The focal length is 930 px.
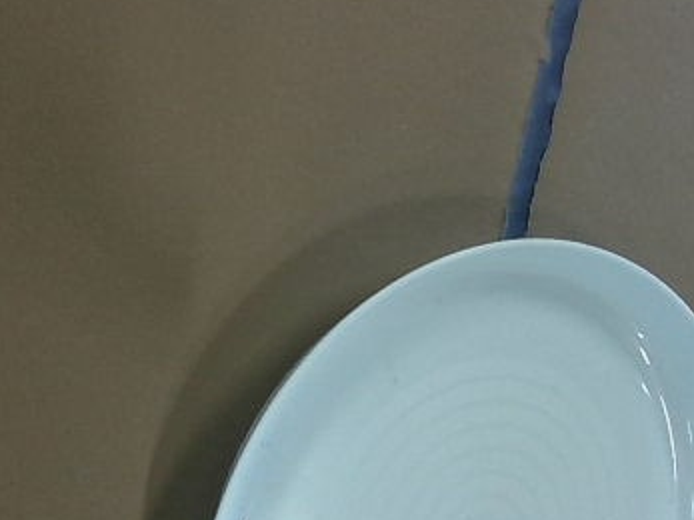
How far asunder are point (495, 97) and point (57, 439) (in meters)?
0.149

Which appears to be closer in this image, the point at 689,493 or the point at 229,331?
the point at 229,331

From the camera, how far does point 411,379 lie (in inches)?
10.06

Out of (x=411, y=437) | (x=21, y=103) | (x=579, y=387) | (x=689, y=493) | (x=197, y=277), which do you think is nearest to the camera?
(x=21, y=103)

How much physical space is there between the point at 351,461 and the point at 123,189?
0.093 m

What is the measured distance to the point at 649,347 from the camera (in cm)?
29.0

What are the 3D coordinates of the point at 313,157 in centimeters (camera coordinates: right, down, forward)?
(-0.9, -2.7, 24.2)

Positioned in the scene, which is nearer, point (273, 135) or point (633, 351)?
point (273, 135)

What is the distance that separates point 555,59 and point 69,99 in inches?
5.51

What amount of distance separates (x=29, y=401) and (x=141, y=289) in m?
0.036

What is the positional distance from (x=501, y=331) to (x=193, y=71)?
4.43 inches

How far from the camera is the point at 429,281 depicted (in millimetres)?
241

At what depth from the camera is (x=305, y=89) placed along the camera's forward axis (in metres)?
0.239

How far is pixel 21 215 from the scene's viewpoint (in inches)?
8.31

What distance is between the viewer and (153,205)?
0.735 feet

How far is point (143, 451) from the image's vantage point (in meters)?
0.228

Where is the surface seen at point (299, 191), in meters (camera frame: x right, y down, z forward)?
(-0.012, -0.018, 0.241)

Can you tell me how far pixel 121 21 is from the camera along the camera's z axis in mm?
217

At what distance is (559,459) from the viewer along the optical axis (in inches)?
11.15

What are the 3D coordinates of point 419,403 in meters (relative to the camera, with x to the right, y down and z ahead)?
(0.020, 0.040, 0.258)

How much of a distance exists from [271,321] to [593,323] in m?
0.103

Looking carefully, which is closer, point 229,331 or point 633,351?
point 229,331

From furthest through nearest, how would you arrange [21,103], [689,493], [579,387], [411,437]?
[689,493] → [579,387] → [411,437] → [21,103]
